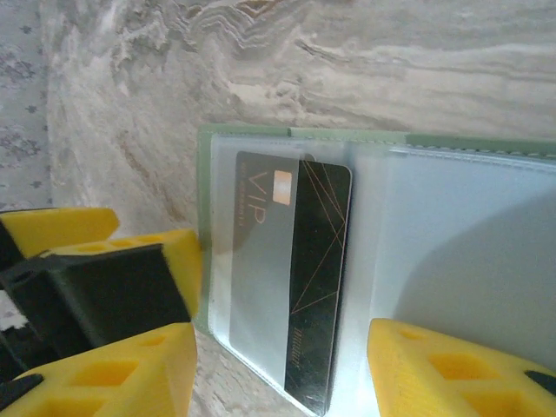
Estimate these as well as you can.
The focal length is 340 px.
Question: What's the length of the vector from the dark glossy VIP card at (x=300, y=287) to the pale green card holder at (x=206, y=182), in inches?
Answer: approx. 3.0 in

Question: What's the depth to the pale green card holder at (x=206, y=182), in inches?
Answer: approx. 6.8 in

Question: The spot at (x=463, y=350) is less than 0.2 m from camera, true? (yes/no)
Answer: yes

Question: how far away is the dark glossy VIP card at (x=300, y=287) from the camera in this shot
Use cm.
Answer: approx. 12.5 cm

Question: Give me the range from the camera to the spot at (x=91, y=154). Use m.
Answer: approx. 0.325 m

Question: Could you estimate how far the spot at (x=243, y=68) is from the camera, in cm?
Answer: approx. 14.3 cm

